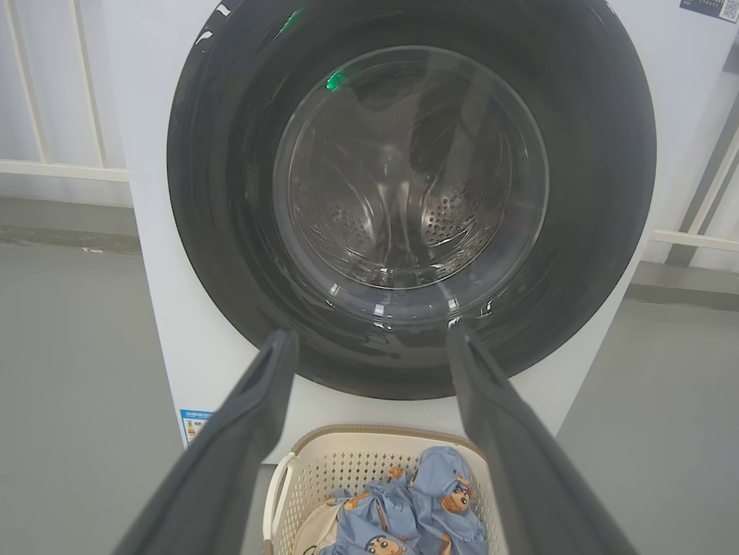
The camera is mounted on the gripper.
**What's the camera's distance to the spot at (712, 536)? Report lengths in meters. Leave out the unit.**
0.57

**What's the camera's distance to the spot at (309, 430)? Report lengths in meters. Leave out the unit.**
0.57

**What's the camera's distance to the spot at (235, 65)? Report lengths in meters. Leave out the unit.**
0.32

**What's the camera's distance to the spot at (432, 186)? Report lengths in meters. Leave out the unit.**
0.44

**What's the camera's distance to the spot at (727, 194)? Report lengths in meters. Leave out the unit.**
1.12

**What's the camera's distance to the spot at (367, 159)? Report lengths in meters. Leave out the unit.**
0.42

